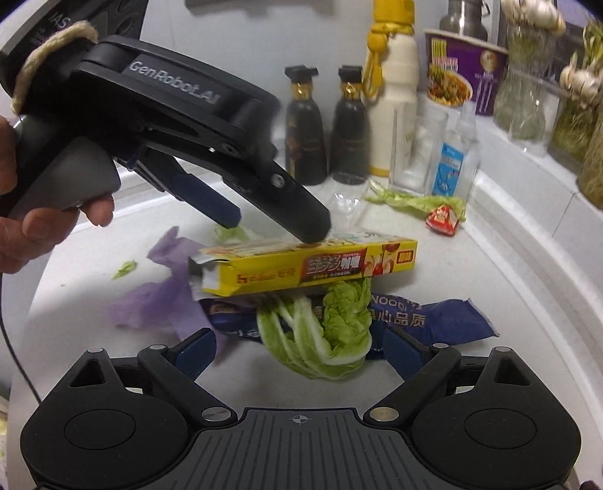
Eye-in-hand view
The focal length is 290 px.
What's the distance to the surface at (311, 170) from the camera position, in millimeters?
About 351 mm.

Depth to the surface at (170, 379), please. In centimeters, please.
6.6 cm.

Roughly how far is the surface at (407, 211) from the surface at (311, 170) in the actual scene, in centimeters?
12.9 cm

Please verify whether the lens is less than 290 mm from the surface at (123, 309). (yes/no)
Yes.

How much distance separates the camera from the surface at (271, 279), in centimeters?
Estimated at 15.5 cm.

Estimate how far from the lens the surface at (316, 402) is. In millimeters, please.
Roughly 170 mm.

